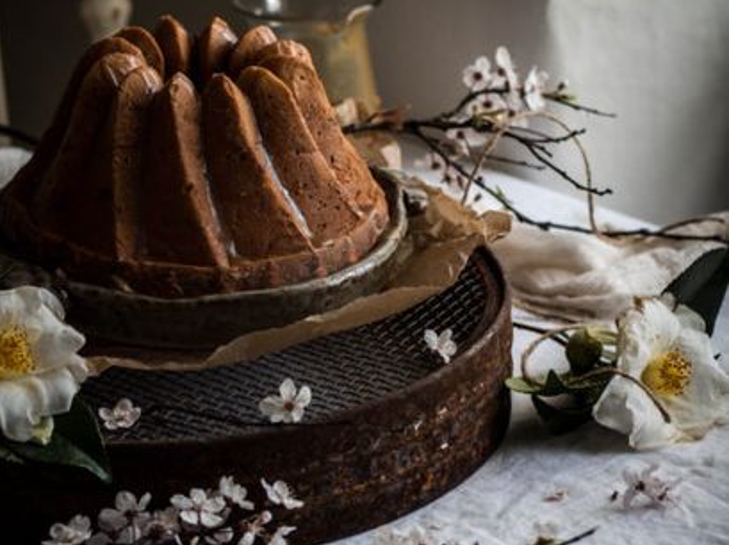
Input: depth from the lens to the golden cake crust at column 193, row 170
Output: Roughly 118.3 cm.
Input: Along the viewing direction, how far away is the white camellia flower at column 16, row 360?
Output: Roughly 108.2 cm.
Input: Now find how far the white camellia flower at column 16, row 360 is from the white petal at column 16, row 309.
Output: Roughly 2.6 cm.
